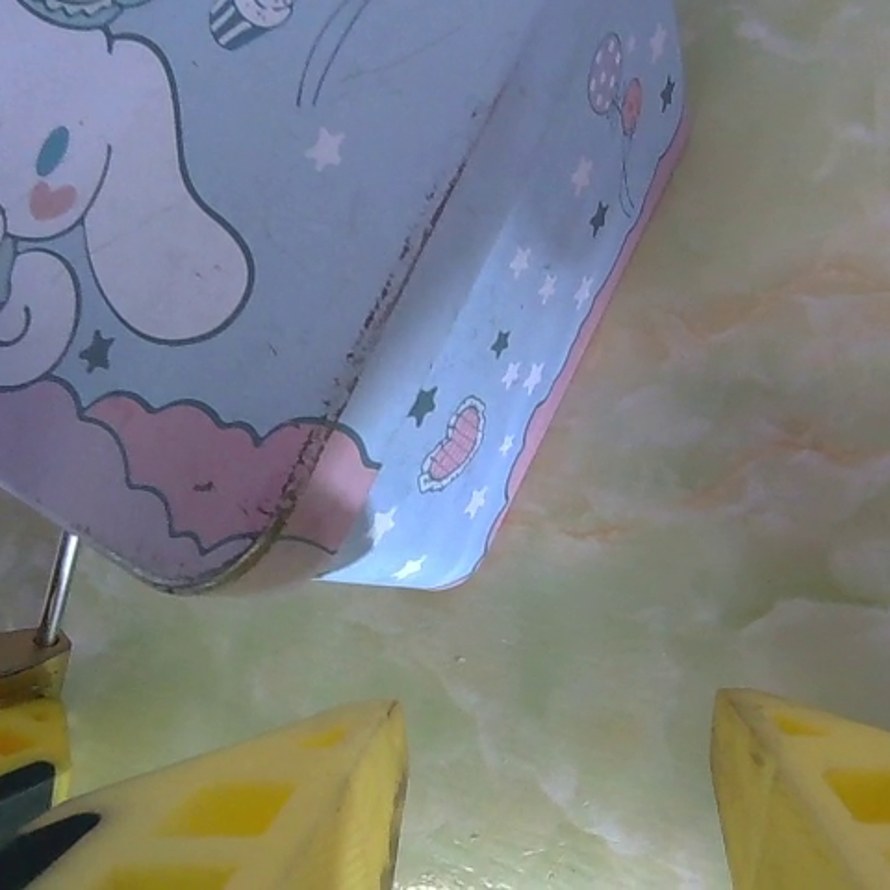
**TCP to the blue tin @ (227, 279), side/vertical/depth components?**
0.043 metres left, then 0.053 metres up, then 0.025 metres forward

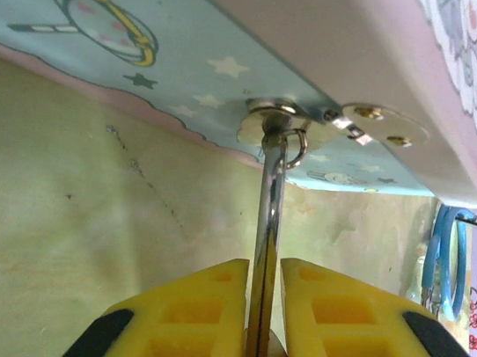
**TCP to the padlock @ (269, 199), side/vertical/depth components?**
0.001 metres right, then 0.022 metres up, then 0.004 metres back

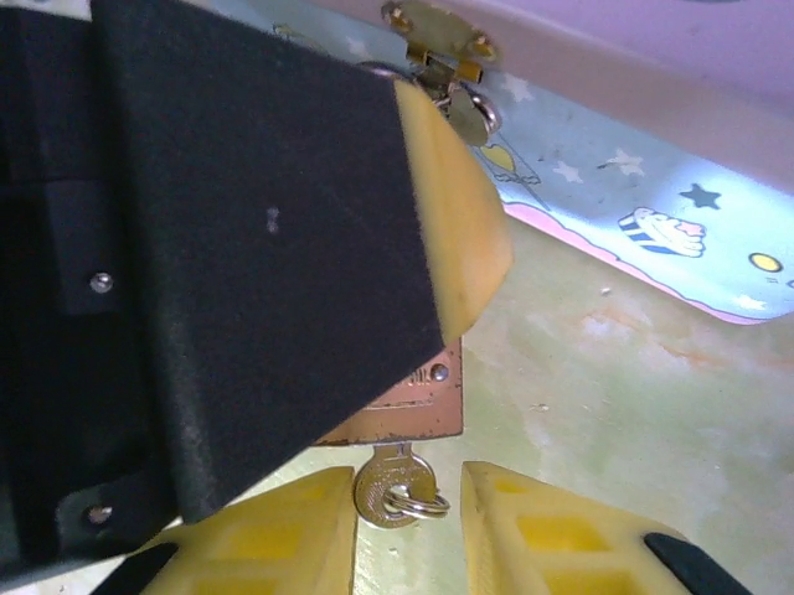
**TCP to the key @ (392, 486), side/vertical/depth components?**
0.003 metres left, then 0.002 metres up, then 0.002 metres back

